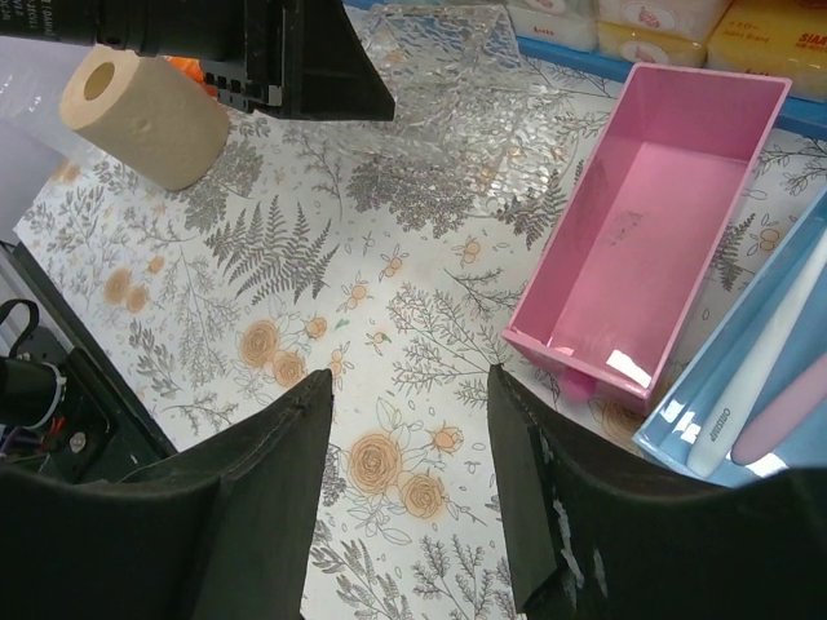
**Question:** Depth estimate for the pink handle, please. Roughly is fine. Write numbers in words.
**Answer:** two hundred thirty-seven millimetres

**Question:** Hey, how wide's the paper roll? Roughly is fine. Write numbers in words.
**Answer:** ninety-nine millimetres

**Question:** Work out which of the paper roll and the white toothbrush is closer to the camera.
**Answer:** the white toothbrush

